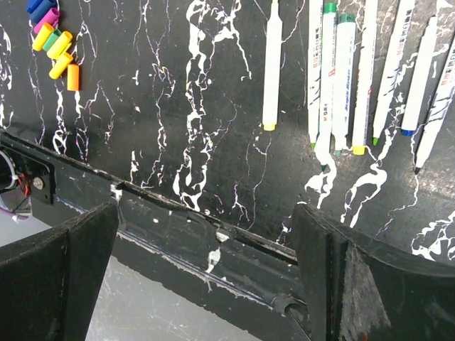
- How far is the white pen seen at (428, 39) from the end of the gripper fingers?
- 202 mm
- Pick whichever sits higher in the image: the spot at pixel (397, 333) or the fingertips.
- the fingertips
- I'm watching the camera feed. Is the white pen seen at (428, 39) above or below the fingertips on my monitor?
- above
